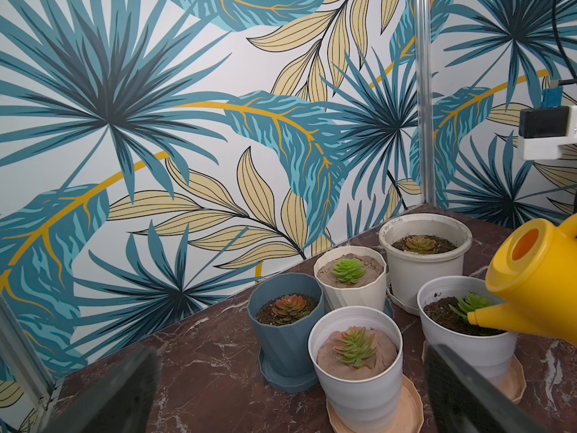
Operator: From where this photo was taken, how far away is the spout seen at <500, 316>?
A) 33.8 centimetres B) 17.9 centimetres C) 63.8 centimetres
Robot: A)
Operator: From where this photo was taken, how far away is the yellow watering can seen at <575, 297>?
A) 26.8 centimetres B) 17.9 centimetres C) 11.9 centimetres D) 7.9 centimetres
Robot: A)
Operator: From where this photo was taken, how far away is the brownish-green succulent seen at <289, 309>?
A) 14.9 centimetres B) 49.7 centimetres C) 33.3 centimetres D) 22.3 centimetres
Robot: B)
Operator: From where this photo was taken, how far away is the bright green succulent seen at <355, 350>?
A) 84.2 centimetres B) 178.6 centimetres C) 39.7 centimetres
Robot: C)
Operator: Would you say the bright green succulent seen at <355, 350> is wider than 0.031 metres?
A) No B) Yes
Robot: B)
